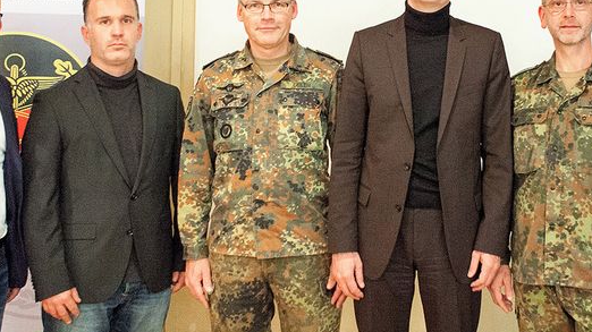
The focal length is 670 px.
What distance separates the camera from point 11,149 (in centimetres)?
224

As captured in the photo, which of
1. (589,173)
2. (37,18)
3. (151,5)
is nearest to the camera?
(589,173)

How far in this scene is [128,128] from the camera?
2.28 m

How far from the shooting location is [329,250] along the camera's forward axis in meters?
2.18

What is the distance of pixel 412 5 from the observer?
7.12ft

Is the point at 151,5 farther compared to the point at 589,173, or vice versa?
the point at 151,5

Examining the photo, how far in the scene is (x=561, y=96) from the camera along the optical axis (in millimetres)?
2094

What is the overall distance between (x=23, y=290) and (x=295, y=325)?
1.53 metres

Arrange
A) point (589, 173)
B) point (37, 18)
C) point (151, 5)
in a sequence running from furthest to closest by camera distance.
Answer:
point (151, 5), point (37, 18), point (589, 173)

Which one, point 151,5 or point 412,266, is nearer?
point 412,266

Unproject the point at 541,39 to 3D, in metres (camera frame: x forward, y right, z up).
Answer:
(3.46, 1.29, 0.67)

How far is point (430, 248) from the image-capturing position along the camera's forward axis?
81.6 inches

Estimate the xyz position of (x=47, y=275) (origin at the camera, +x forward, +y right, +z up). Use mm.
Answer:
(2149, -770, -341)

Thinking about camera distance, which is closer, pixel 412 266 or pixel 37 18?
pixel 412 266

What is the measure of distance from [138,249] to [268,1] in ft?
2.98

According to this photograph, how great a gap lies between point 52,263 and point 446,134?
1.29 meters

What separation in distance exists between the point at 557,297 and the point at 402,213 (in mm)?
563

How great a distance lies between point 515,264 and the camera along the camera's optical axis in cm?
214

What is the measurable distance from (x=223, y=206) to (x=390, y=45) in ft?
2.47

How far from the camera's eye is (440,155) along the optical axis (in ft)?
6.73

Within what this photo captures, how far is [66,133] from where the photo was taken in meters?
2.24

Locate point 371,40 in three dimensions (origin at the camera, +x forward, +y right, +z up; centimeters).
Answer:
(218, 25, 41)

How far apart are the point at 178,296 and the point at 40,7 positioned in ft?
5.37
